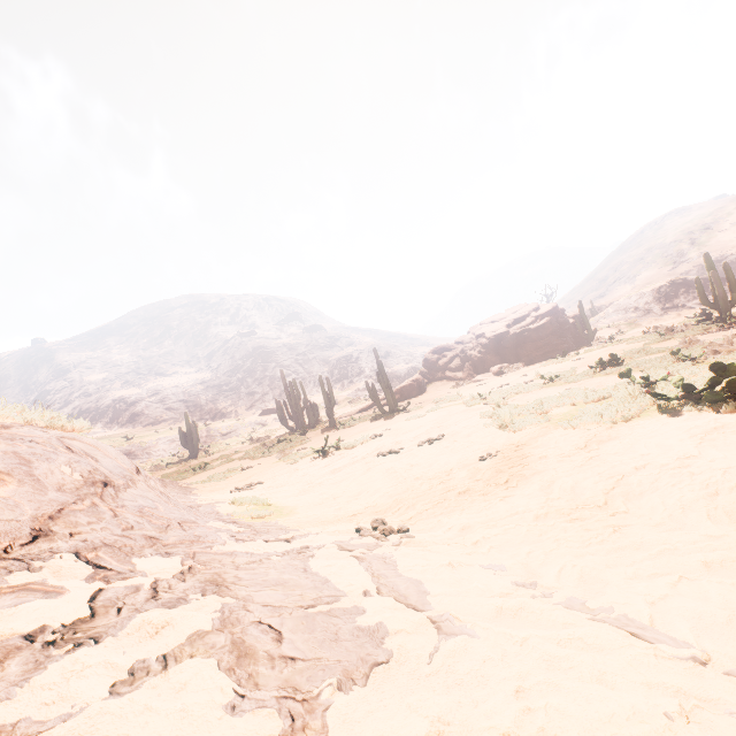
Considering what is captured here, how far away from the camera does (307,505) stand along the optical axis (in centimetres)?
627

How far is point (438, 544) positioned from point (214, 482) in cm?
1114

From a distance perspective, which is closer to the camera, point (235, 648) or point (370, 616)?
point (235, 648)

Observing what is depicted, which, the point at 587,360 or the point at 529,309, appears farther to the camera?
the point at 529,309

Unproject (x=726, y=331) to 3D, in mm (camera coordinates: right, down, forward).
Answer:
(11909, -1204, 12234)

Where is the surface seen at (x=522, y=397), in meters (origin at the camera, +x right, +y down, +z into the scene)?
(5.00, 0.95, 11.90)

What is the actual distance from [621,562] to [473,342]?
29516mm

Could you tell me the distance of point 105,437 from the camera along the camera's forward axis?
48906 mm

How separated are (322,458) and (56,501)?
385 inches

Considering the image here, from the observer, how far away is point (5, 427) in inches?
116

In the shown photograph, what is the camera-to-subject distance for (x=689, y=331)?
49.0 ft

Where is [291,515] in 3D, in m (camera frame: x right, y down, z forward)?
(-1.18, 2.27, 5.66)

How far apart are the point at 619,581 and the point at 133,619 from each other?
243cm

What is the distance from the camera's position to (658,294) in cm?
3341

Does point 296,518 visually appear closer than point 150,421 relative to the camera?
Yes

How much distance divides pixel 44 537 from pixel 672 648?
292cm

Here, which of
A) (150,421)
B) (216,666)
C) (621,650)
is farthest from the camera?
(150,421)

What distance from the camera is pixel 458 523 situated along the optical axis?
369 cm

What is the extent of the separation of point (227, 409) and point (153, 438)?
21138 millimetres

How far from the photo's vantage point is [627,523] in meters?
2.96

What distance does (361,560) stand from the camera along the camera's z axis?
246 centimetres

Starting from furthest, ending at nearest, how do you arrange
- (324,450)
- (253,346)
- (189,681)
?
(253,346) > (324,450) > (189,681)

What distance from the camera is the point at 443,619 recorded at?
163 cm
